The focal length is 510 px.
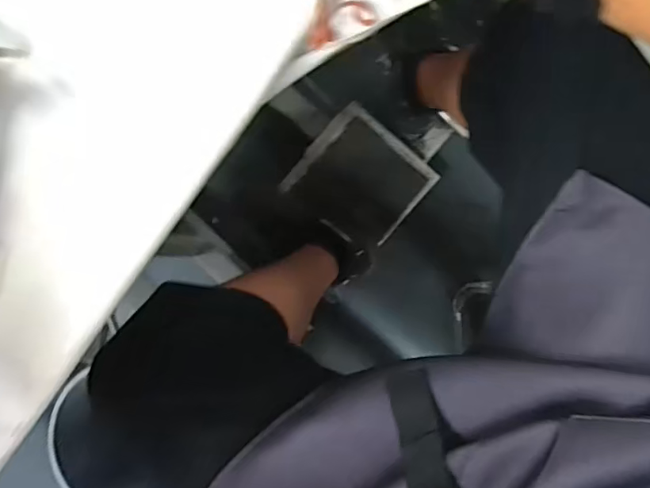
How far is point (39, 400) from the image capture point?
1.106 feet

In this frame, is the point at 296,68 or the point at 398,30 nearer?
the point at 296,68

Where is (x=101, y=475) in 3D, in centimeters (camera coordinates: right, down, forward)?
(-34.3, 36.6, 89.3)

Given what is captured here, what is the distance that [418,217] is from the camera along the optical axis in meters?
1.035

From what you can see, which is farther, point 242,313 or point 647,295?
point 242,313

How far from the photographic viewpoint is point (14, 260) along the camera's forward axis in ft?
1.158

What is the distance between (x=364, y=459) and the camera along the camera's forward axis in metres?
0.404

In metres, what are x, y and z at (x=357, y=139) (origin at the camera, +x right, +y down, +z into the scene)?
(0.066, -0.195, 0.954)

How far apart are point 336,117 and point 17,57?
672 mm

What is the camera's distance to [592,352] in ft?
1.103

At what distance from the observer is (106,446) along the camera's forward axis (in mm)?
879

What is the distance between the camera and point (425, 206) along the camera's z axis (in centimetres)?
102.8

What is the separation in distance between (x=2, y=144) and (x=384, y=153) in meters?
0.672

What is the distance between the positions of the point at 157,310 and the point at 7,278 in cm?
23.6

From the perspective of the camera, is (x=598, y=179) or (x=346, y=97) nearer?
(x=598, y=179)

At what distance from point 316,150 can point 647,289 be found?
2.370ft

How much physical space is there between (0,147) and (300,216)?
0.655m

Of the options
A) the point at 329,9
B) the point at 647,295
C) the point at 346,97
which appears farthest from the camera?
the point at 346,97

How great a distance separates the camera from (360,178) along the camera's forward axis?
0.960 meters

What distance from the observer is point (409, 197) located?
940mm

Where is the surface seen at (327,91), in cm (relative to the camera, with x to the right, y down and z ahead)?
(1.1, -28.0, 95.1)

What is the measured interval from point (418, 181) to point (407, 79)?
0.193m

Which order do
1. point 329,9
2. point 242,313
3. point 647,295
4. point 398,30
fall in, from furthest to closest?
point 398,30
point 242,313
point 647,295
point 329,9
